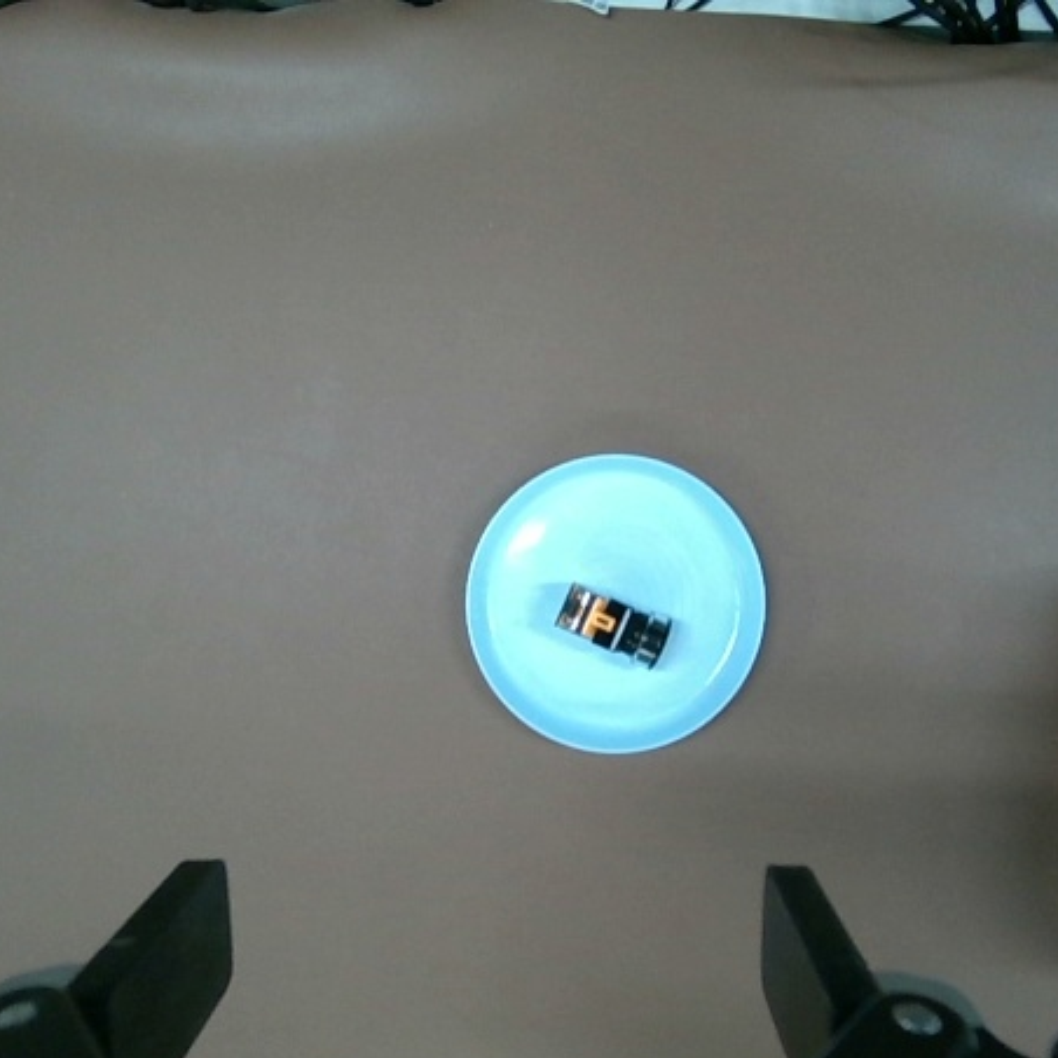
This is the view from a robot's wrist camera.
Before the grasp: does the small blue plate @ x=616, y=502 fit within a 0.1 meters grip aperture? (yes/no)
No.
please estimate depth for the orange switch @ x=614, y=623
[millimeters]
Estimated at 544 millimeters.
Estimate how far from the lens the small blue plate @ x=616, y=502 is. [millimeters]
It's 576 millimeters away.
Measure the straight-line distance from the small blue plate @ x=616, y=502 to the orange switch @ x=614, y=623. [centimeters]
It's about 8.2 centimeters.
